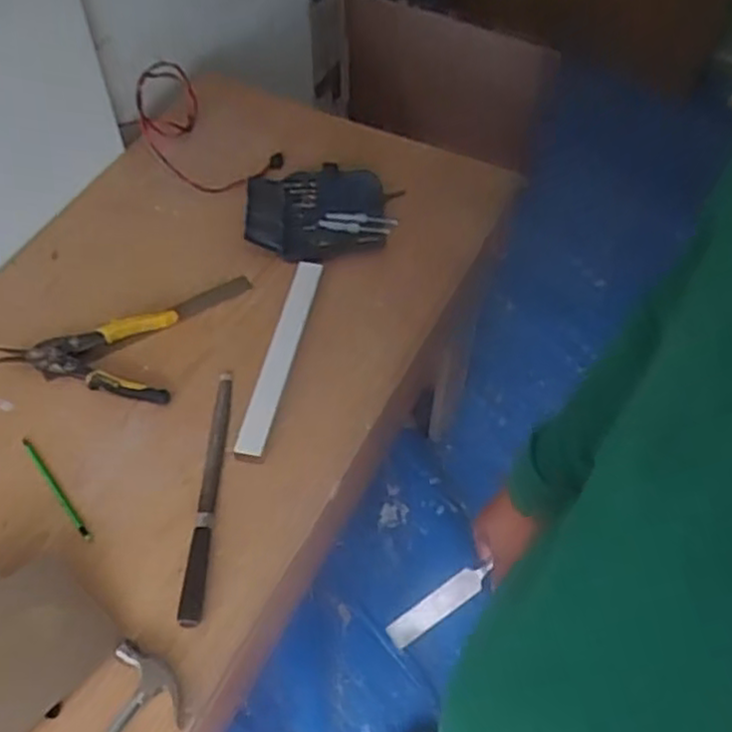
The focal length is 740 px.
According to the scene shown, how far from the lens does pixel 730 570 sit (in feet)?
0.736

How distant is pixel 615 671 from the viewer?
0.263 metres

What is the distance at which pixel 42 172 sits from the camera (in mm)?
1180

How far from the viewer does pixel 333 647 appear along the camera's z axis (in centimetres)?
134.1

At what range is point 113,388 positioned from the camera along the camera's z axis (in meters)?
0.908

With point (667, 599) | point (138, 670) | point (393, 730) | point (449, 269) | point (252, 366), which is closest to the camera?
point (667, 599)

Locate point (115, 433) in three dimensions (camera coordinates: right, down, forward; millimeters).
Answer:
(-307, 83, 877)

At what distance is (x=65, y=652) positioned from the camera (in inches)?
27.71

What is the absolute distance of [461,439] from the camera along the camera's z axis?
157.0cm

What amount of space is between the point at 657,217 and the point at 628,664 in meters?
1.722

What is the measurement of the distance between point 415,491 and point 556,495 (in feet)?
2.829

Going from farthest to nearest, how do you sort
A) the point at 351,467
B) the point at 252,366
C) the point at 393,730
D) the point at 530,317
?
1. the point at 530,317
2. the point at 393,730
3. the point at 252,366
4. the point at 351,467

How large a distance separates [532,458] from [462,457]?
0.917 m

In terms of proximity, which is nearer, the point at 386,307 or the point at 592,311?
the point at 386,307

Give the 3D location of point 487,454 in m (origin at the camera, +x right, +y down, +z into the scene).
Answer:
(0.254, 0.189, 1.563)

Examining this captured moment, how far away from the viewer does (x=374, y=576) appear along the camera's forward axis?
4.658ft

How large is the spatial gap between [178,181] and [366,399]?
0.464m

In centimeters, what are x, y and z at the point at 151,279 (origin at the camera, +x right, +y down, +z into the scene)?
(-32.2, -12.9, 110.0)

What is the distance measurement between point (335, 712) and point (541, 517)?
0.812 metres

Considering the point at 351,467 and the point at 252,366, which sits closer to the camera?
the point at 351,467

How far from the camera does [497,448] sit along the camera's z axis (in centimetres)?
157.9

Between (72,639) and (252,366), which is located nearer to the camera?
(72,639)

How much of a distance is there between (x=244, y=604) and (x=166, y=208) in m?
0.612
